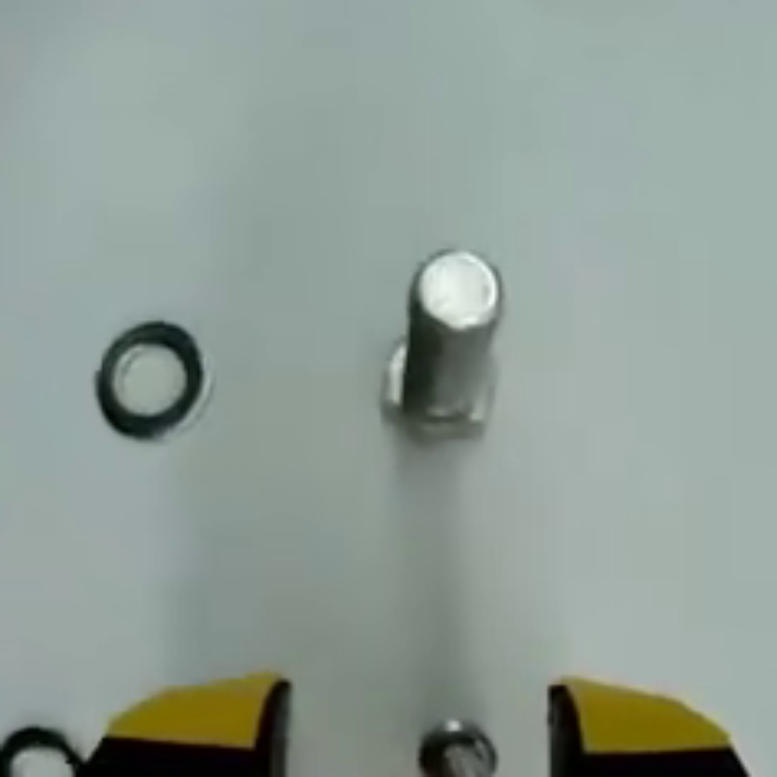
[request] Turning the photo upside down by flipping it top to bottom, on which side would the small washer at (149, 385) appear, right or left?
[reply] left
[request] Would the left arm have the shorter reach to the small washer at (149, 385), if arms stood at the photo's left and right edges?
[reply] yes
